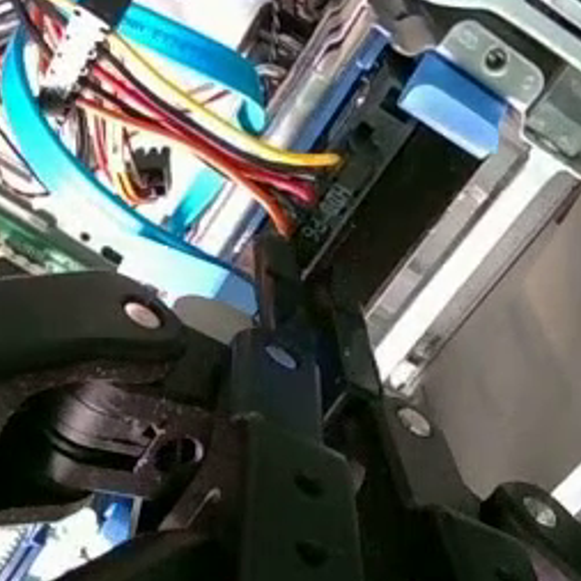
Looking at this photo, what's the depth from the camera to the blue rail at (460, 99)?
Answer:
14 cm, roughly.
